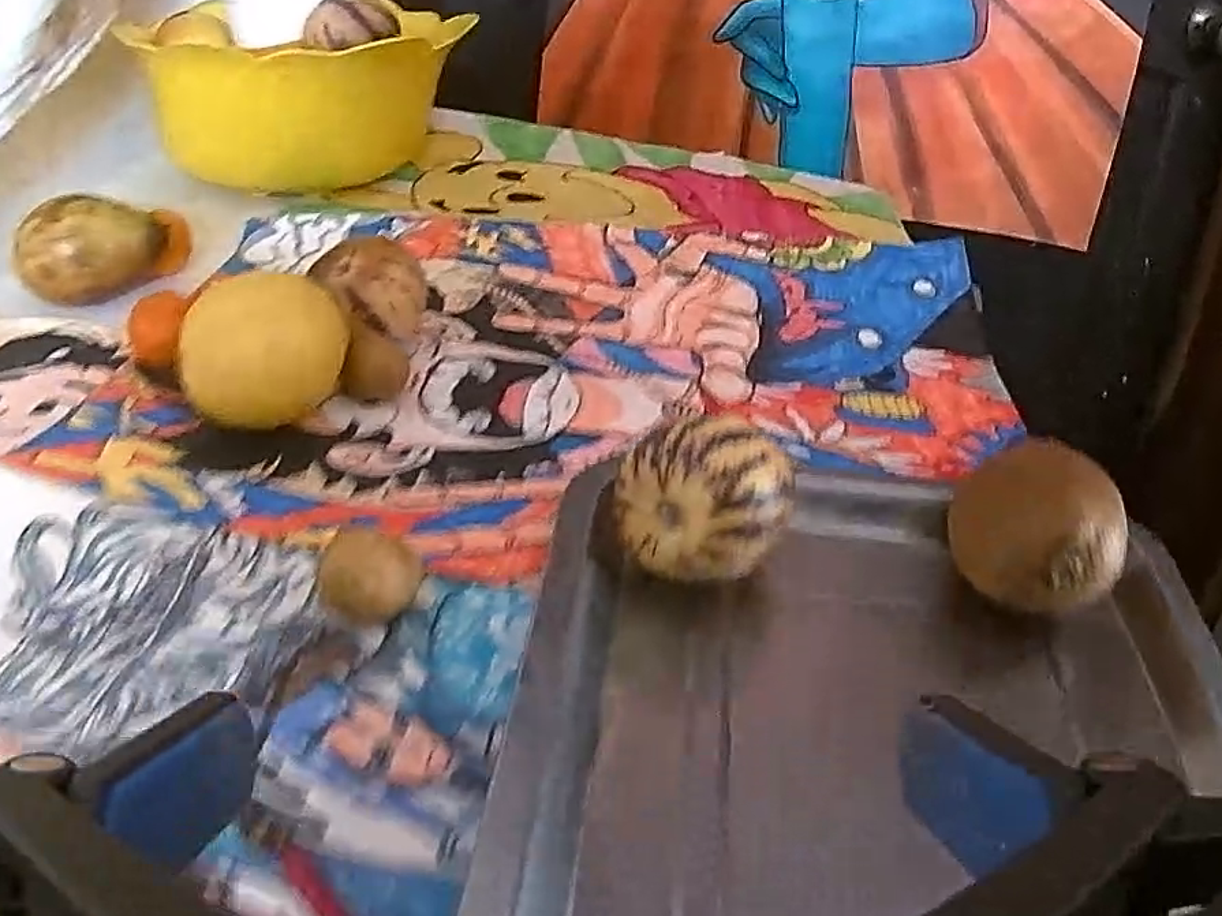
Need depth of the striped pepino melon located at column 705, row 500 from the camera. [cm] 27 cm, roughly.
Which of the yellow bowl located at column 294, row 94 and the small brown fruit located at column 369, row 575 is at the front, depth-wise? It looks like the small brown fruit is nearer.
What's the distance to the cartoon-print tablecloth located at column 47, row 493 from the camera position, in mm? The cartoon-print tablecloth located at column 47, row 493 sits about 287 mm away.
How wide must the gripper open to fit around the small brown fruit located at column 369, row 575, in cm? I'd estimate 3 cm.
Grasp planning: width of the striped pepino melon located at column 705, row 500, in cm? About 5 cm across.
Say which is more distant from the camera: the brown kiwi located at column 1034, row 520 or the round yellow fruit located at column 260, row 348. The round yellow fruit is the more distant one.
